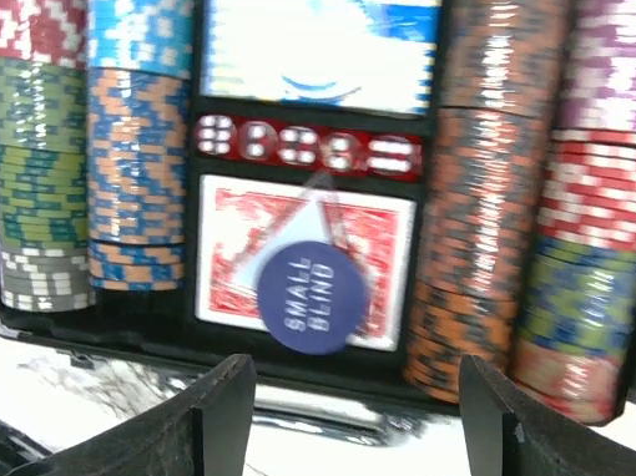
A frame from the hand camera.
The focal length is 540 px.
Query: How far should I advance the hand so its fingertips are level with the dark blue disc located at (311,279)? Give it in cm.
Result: Around 6.7 cm.
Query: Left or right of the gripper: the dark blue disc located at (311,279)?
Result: Left.
